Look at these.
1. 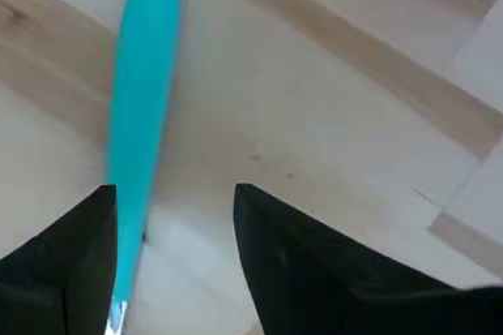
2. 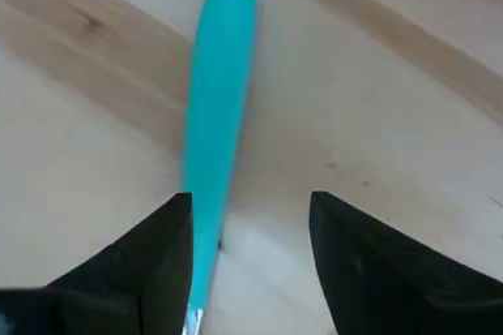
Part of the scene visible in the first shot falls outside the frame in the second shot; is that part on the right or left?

Right

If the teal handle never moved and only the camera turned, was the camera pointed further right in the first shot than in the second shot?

Yes

